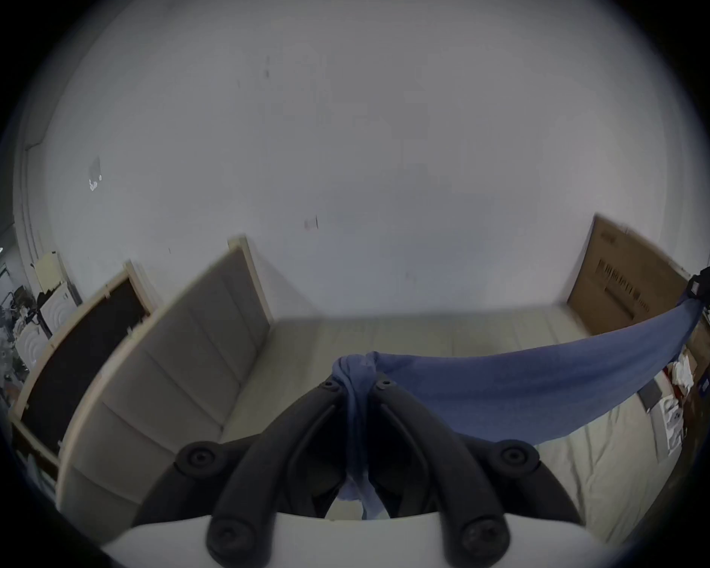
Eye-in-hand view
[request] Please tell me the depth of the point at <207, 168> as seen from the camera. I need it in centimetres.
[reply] 57.2
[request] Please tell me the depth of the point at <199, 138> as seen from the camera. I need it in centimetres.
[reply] 50.9
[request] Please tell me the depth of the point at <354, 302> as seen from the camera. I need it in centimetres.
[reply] 83.9
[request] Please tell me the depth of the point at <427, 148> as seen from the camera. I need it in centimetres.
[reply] 52.5
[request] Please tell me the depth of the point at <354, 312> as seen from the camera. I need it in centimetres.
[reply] 86.5
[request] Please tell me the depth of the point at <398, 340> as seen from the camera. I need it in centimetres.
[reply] 72.5
